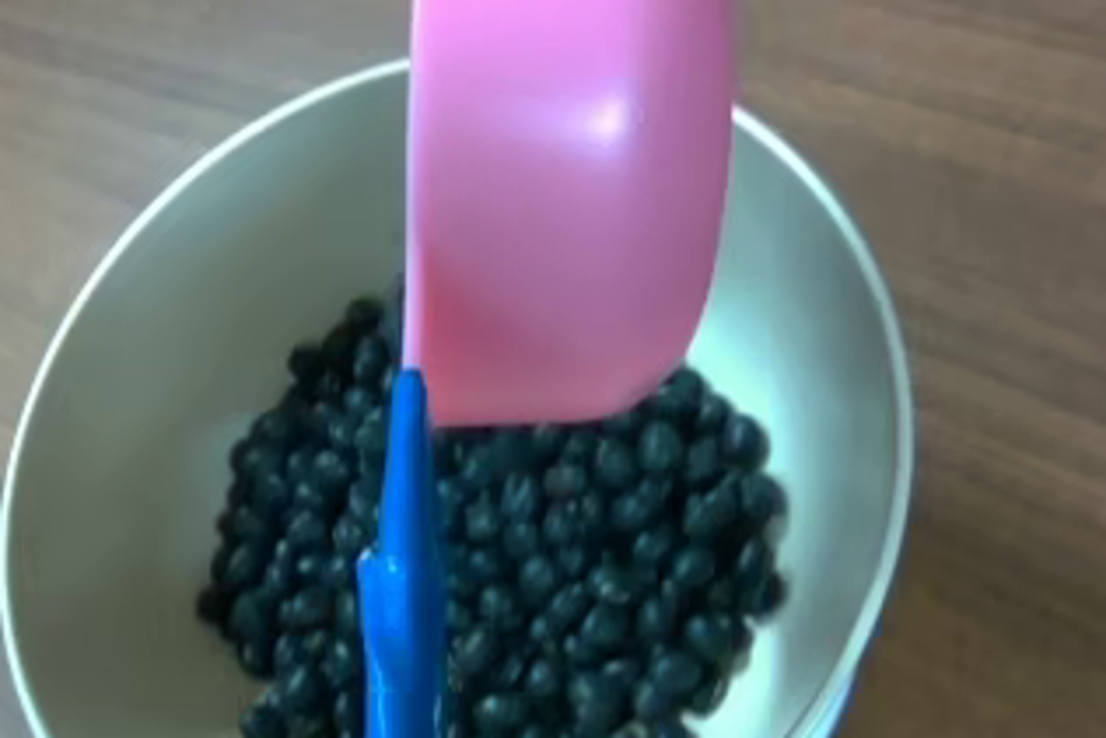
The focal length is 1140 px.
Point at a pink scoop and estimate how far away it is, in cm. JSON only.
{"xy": [568, 15], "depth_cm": 11.7}
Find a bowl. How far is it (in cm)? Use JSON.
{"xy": [267, 239], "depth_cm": 25.5}
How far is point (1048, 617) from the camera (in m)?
0.246
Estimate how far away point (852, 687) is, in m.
0.255
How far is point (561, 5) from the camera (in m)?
0.117
